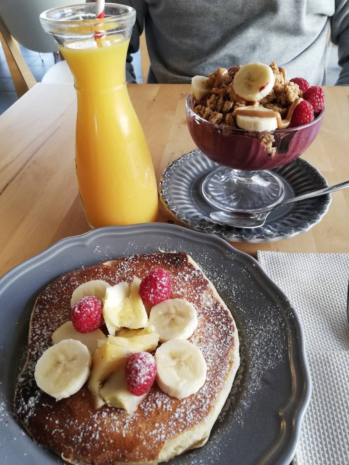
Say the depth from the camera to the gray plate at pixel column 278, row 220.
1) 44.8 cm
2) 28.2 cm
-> 1
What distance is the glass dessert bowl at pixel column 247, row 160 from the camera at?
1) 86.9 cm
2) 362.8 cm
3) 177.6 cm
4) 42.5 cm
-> 4
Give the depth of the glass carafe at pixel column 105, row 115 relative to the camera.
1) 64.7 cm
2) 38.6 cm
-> 2
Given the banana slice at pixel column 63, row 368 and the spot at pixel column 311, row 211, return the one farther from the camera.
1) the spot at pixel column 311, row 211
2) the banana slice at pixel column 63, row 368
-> 1
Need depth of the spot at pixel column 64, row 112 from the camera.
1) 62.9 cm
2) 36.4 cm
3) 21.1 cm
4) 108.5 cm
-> 1
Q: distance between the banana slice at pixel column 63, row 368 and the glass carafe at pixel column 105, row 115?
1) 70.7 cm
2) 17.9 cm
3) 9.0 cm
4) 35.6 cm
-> 2
